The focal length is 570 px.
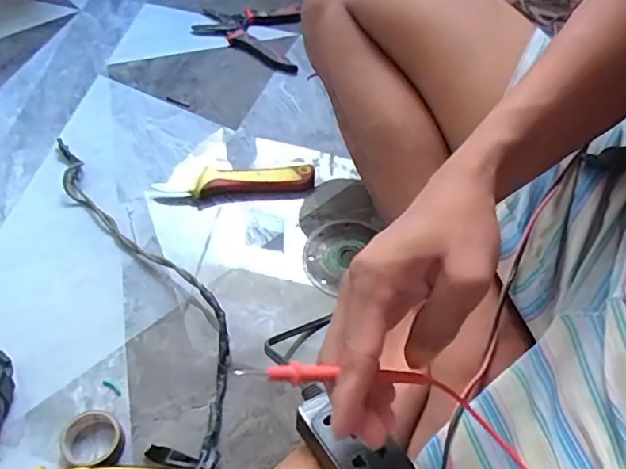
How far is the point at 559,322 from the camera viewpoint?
0.37 metres

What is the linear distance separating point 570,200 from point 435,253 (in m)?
0.20

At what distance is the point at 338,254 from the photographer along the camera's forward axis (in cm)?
56.0

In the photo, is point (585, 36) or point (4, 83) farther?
point (4, 83)

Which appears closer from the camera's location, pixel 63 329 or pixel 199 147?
pixel 63 329

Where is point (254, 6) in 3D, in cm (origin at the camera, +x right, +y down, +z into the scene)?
(-7.8, -30.9, 80.4)

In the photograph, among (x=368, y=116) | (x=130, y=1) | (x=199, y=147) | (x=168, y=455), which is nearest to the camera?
(x=168, y=455)

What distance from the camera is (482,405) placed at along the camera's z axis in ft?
1.22

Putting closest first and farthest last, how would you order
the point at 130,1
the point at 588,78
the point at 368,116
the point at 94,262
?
the point at 588,78 < the point at 368,116 < the point at 94,262 < the point at 130,1

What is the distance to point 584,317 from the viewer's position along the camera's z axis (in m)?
0.36

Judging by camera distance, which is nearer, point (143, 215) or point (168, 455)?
point (168, 455)

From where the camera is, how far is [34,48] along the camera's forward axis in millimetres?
733

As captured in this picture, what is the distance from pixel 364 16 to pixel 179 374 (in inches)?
13.46

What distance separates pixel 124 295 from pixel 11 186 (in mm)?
185

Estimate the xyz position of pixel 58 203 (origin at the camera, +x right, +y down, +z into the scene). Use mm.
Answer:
(-256, -29, 585)

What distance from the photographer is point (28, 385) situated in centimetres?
47.0

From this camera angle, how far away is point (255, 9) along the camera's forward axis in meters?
0.80

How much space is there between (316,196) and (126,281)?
0.699ft

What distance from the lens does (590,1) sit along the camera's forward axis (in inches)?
14.55

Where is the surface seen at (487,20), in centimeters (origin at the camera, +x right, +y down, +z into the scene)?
(14.9, -18.2, 49.4)

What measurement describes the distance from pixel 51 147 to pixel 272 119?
24.5cm

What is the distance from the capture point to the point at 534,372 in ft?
1.18

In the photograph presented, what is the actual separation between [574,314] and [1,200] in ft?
1.77
